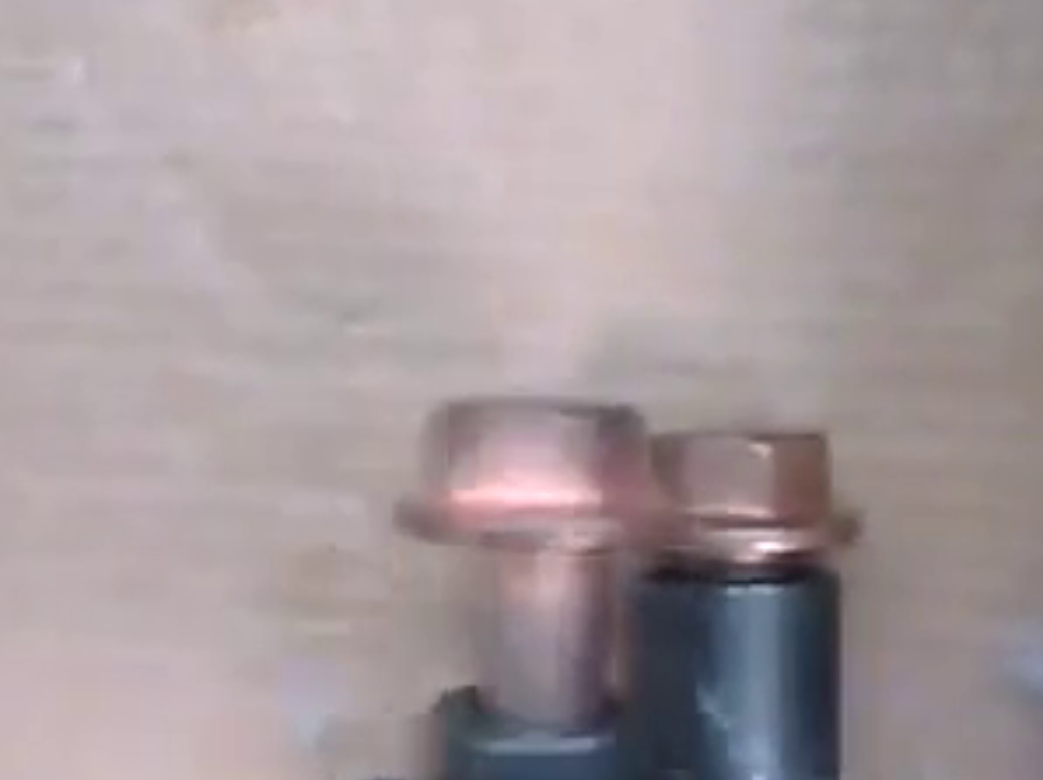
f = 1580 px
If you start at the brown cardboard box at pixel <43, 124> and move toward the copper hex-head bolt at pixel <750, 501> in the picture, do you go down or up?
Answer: Down.
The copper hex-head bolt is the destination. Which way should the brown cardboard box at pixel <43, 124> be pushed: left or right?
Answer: Right.
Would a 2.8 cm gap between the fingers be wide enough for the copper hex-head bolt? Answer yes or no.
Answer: Yes.
